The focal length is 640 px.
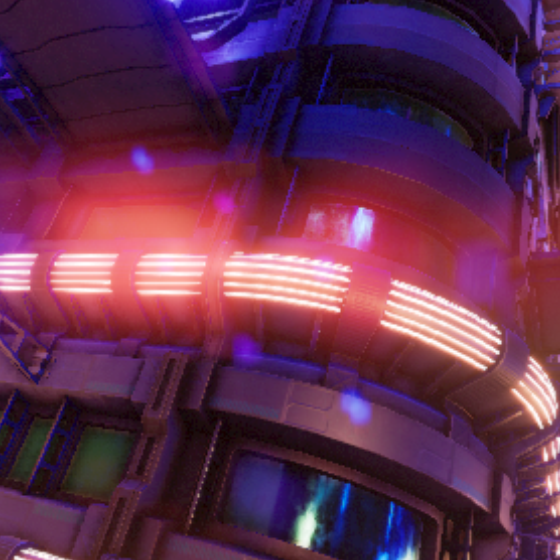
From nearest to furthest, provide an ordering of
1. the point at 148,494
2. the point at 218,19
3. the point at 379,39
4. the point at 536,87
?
the point at 148,494 < the point at 379,39 < the point at 536,87 < the point at 218,19

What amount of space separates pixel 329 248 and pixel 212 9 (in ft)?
29.8

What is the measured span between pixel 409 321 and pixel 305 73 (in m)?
6.38

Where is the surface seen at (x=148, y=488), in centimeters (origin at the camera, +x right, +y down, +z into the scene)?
(-176, 273, 843)

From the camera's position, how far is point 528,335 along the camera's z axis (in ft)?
50.7

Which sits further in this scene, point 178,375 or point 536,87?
point 536,87

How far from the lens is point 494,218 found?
1175cm

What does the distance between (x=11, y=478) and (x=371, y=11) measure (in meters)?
11.1

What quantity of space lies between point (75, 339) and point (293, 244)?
4.26m

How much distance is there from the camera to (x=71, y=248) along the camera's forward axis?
12.1m

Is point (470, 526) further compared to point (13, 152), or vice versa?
point (13, 152)

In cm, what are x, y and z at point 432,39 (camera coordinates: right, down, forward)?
(294, -474, 1281)

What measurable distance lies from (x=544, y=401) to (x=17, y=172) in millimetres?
11728

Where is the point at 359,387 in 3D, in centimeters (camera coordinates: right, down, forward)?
(110, 152, 932)

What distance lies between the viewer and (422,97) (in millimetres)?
12954

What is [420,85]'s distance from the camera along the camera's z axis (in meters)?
12.9

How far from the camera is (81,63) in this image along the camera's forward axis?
38.6 feet

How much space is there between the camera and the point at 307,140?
451 inches

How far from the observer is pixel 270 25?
45.7ft

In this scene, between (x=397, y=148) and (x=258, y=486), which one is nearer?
(x=258, y=486)

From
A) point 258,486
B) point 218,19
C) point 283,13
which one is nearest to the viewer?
point 258,486

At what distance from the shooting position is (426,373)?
384 inches

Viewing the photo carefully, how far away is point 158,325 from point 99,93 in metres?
4.94
